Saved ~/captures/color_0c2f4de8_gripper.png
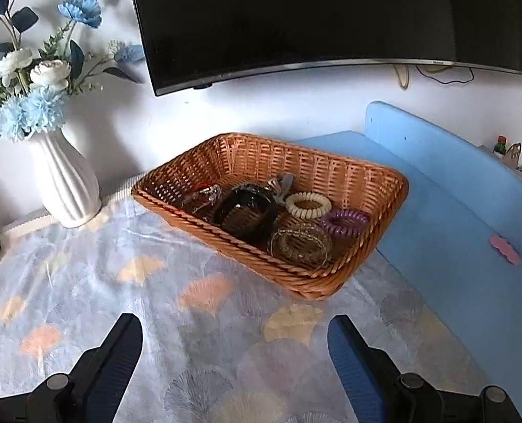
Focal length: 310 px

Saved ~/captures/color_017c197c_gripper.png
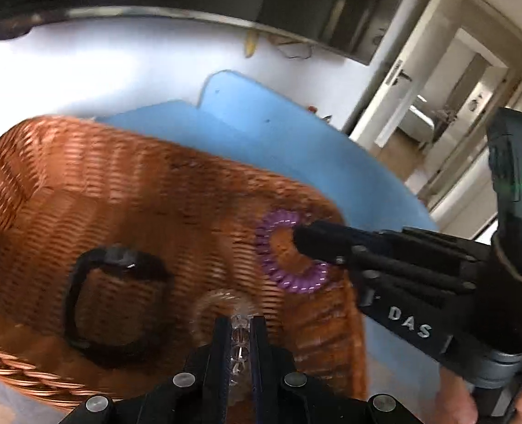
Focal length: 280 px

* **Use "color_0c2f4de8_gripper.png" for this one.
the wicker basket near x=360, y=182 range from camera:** 35.2cm
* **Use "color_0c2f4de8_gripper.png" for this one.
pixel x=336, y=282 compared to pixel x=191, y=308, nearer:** Pixel x=336, y=282
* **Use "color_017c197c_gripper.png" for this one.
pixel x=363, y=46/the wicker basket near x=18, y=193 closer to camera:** The wicker basket near x=18, y=193
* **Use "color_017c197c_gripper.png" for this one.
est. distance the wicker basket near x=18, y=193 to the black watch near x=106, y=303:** 13.0cm
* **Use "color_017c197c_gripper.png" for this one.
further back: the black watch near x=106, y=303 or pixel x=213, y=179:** Pixel x=213, y=179
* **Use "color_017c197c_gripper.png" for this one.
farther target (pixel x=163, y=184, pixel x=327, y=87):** Pixel x=327, y=87
